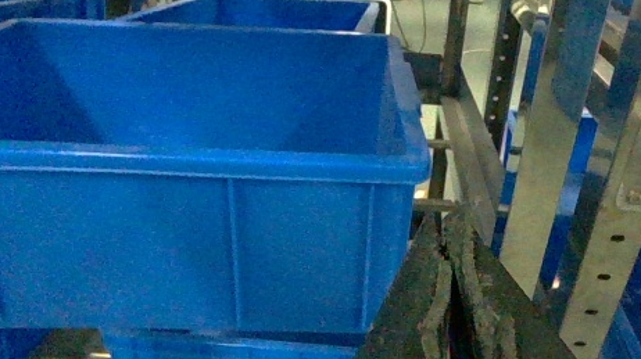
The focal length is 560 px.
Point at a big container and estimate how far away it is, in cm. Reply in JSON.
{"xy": [226, 10], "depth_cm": 113.6}
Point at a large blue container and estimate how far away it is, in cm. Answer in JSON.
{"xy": [143, 176], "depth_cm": 37.2}
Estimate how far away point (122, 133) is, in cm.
72.2
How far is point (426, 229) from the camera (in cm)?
9.1
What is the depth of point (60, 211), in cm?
38.2
